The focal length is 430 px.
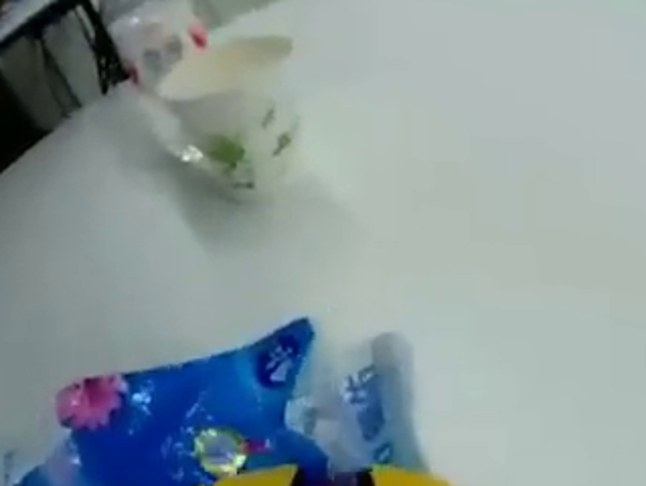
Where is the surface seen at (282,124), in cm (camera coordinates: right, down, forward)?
(-2.1, -6.2, 21.8)

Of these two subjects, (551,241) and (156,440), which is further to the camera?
(551,241)

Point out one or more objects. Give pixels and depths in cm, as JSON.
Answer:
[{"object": "blue plastic packet", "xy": [187, 458], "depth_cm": 13.6}]

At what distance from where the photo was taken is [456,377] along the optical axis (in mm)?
165

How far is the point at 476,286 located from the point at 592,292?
0.06m

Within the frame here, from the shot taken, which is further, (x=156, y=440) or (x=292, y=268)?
(x=292, y=268)

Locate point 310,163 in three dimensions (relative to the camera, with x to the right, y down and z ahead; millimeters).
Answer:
(-8, -51, 269)

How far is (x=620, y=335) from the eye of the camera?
15.7 cm

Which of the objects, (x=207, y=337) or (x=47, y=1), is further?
(x=47, y=1)

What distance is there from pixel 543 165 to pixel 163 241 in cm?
23.6

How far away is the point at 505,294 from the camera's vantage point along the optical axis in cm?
18.4

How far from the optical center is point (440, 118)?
0.901ft

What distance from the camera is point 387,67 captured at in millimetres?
332

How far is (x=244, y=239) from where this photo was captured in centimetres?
23.8

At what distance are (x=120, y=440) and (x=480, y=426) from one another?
14.4cm

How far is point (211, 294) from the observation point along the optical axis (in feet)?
0.71

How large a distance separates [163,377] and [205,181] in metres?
0.15

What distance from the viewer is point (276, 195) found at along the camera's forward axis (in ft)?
0.84
